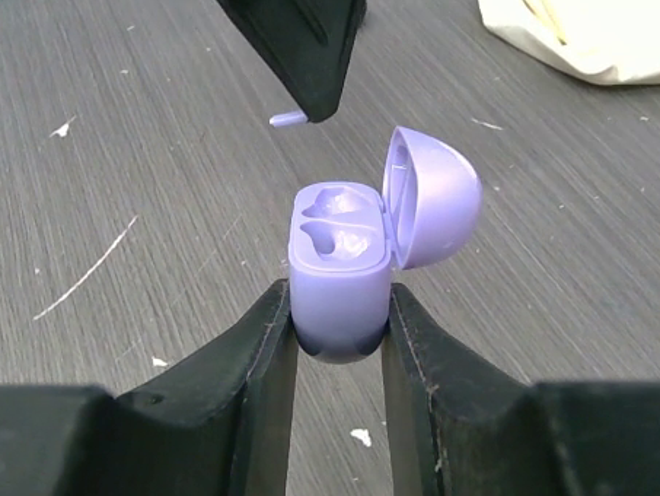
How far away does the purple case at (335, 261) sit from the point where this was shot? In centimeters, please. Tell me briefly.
The purple case at (335, 261) lies at roughly 10.9 centimeters from the camera.
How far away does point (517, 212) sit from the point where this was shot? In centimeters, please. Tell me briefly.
Point (517, 212) lies at roughly 35.6 centimeters from the camera.
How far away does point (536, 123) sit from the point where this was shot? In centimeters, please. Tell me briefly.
Point (536, 123) lies at roughly 40.5 centimeters from the camera.
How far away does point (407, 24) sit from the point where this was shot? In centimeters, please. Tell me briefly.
Point (407, 24) lies at roughly 47.2 centimeters from the camera.
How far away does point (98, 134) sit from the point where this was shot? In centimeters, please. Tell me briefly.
Point (98, 134) lies at roughly 38.2 centimeters from the camera.
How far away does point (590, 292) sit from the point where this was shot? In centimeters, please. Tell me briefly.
Point (590, 292) lies at roughly 32.3 centimeters from the camera.
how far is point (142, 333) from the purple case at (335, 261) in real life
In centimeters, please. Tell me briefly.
Measured in 3D, the distance from the purple case at (335, 261) to point (142, 333) is 21.7 centimeters.
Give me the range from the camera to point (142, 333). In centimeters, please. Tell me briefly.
The camera sees point (142, 333) at a depth of 29.8 centimeters.
